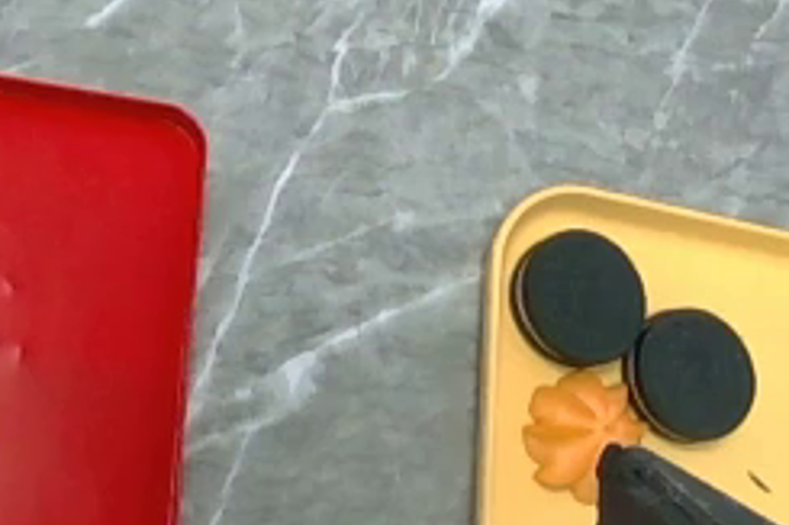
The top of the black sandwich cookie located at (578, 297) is 15mm above the work surface.
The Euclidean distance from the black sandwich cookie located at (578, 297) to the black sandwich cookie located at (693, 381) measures 49mm.
